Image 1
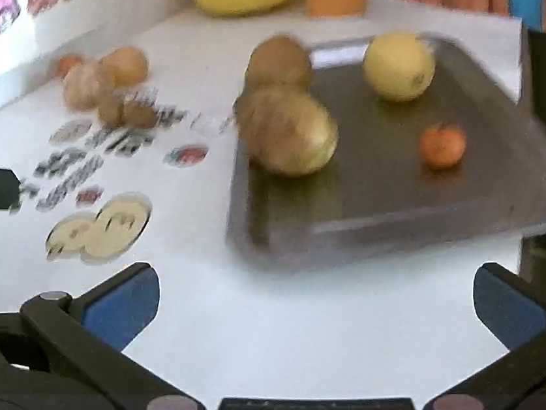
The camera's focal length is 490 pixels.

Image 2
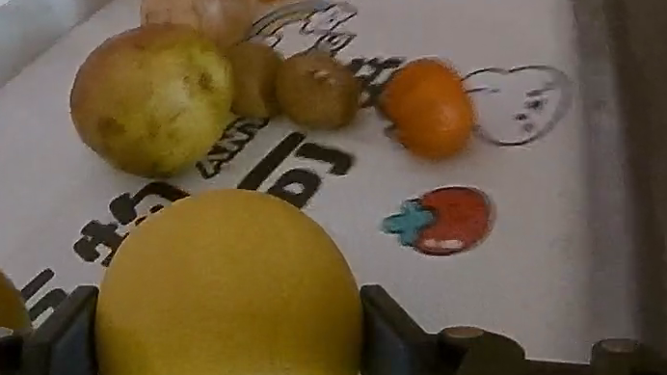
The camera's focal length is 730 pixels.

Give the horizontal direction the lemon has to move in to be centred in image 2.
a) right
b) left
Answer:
a
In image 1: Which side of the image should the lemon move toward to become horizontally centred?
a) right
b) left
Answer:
b
